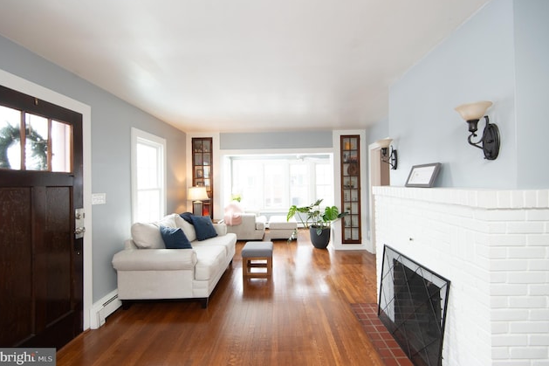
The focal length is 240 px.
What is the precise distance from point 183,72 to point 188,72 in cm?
5

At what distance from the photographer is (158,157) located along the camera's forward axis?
3995 millimetres

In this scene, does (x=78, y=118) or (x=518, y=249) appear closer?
(x=518, y=249)

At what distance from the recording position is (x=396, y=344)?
2.06m

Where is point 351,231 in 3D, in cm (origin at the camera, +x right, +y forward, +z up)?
(159, 507, -101)

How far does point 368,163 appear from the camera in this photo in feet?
15.9

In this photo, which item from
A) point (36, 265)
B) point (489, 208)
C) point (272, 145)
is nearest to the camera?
point (489, 208)

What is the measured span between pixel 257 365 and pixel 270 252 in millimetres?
1695

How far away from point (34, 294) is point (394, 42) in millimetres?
3301

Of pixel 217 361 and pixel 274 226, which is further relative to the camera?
pixel 274 226

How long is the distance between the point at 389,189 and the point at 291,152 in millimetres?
2965

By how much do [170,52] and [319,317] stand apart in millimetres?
2774

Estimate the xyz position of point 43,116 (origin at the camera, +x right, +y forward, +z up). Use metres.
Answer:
(-1.87, 1.97, 0.54)

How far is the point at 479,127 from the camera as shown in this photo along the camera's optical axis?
4.82 feet

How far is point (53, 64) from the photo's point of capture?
208 centimetres

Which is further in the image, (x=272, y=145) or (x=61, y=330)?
(x=272, y=145)

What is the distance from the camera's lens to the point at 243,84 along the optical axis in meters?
2.57

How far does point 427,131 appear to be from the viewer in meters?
2.00

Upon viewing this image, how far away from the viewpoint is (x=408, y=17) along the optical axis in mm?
1524

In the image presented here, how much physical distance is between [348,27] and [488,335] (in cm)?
196

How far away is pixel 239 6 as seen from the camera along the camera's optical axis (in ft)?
4.64

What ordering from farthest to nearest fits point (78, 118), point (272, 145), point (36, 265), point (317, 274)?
point (272, 145)
point (317, 274)
point (78, 118)
point (36, 265)

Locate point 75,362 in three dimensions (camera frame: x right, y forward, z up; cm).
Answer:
(-156, 193, -141)
